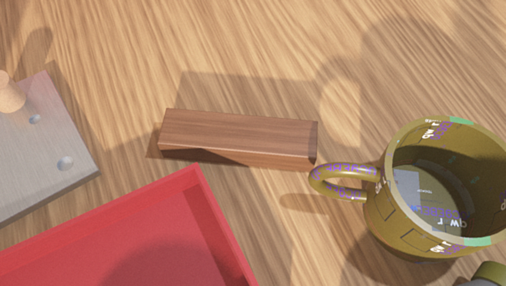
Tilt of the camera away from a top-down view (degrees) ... 28
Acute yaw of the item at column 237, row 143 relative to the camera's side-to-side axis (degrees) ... 6
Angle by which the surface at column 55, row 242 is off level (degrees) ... 90
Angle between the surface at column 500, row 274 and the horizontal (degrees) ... 31
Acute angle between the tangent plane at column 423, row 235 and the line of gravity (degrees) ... 0
